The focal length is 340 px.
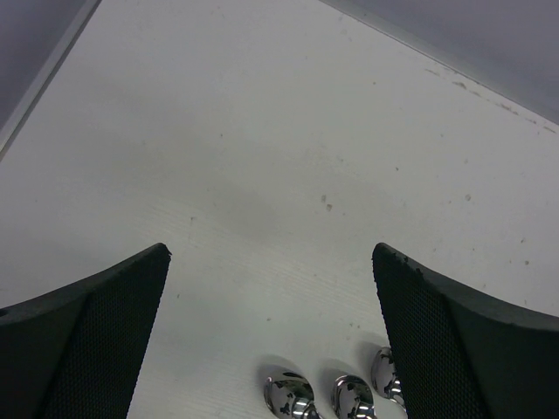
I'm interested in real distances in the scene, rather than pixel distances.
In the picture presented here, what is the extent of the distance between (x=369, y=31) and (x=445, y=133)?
0.160 m

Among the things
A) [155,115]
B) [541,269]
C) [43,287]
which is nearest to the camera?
[43,287]

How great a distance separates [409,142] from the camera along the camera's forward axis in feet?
1.335

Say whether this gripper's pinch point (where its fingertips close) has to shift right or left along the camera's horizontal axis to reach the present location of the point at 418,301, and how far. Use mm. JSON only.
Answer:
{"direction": "right", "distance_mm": 46}

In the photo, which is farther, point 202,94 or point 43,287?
point 202,94

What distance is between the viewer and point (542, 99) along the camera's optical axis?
46.9cm

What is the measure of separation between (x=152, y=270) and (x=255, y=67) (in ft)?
1.014

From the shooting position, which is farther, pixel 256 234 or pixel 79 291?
pixel 256 234

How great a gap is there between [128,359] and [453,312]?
0.340ft

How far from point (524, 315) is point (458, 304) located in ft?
0.043

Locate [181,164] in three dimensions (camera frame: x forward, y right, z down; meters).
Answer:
(0.343, -0.105, -0.048)

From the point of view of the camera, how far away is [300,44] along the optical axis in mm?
400

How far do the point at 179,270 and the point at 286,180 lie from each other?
14.2cm

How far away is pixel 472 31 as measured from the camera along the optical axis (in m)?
0.426

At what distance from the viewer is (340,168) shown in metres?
0.381

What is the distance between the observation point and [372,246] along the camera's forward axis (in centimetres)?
37.2

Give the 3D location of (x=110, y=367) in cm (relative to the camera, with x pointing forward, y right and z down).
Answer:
(10.5, -5.4, 4.8)

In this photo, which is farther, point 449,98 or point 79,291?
point 449,98

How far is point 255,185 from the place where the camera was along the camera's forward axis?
14.01 inches

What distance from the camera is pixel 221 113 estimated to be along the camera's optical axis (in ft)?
1.191

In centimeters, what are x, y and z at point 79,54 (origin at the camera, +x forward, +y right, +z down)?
(34.3, -20.9, -16.1)

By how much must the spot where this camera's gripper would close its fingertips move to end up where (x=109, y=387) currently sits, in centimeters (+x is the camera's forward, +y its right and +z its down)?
(-4.4, -4.6, 3.0)

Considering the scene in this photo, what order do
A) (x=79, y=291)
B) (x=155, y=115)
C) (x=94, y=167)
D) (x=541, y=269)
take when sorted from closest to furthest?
(x=79, y=291) < (x=94, y=167) < (x=155, y=115) < (x=541, y=269)

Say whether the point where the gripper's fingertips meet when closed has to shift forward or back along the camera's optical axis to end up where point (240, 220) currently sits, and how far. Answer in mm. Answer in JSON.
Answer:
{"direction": "forward", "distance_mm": 197}

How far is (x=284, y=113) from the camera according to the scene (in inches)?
14.91

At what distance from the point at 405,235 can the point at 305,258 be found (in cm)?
12.1

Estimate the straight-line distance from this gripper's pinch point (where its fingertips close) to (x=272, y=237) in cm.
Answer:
20.1
